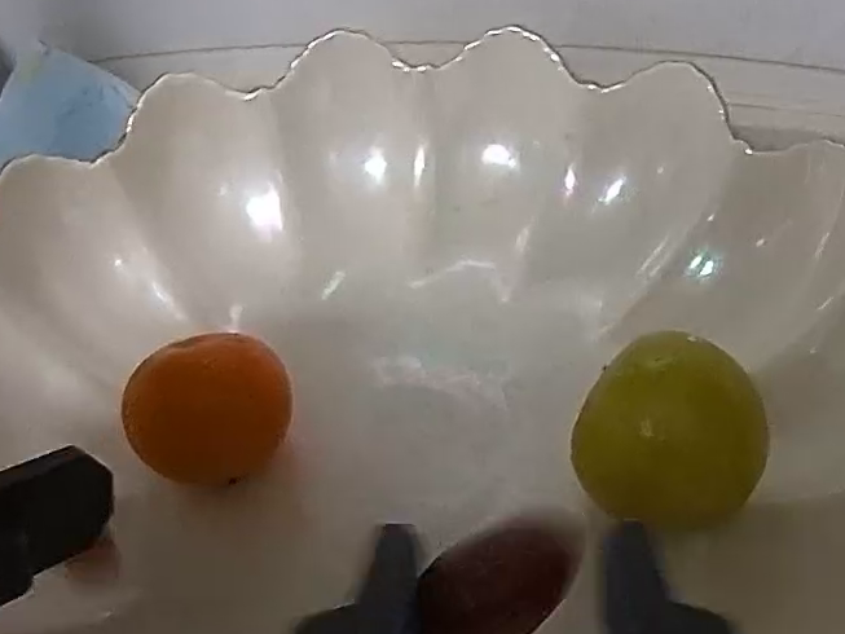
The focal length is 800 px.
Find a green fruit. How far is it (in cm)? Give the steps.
Position in the image: (668, 435)
Edges: (589, 393), (759, 478)
Size in pixels = sqrt((759 - 589)^2 + (478 - 393)^2) = 190 px
Actual size ≈ 4.5 cm
Distance = focal length * actual size / size in pixels = 800 * 4.5 / 190 = 18.9 cm
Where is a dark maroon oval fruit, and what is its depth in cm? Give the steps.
Position in the image: (502, 581)
Edges: (456, 545), (537, 625)
Size in pixels = sqrt((537 - 456)^2 + (625 - 545)^2) = 114 px
Actual size ≈ 1.8 cm
Distance = focal length * actual size / size in pixels = 800 * 1.8 / 114 = 12.6 cm
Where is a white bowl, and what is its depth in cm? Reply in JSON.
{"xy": [445, 242], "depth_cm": 27.2}
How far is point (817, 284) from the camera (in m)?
0.206
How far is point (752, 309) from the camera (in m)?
0.220
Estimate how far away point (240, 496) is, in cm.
20.9
